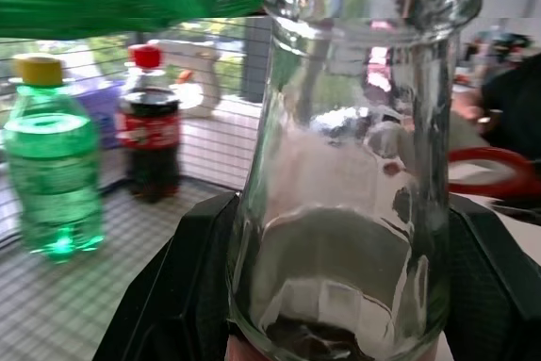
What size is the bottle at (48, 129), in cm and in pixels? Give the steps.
Physical size ≈ 15.7 cm
Edges: (37, 55), (68, 257)
Size in pixels = √((68 − 37)² + (257 − 55)²) = 204 px
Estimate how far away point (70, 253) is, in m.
0.30
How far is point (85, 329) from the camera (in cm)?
25.3
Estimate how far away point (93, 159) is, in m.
0.28
